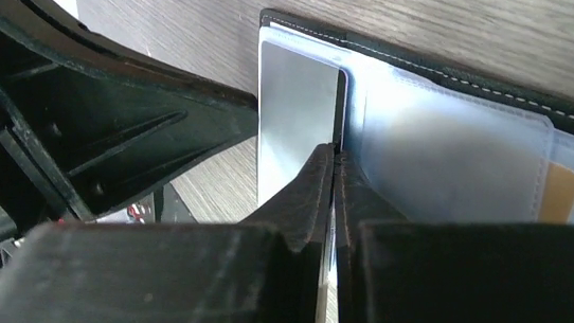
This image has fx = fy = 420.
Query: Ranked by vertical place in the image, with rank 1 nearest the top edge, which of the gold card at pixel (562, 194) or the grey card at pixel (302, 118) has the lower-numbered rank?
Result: The grey card.
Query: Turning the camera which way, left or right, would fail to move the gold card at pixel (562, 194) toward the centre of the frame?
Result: Left.
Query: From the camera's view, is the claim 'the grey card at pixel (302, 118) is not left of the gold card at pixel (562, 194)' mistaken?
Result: Yes.
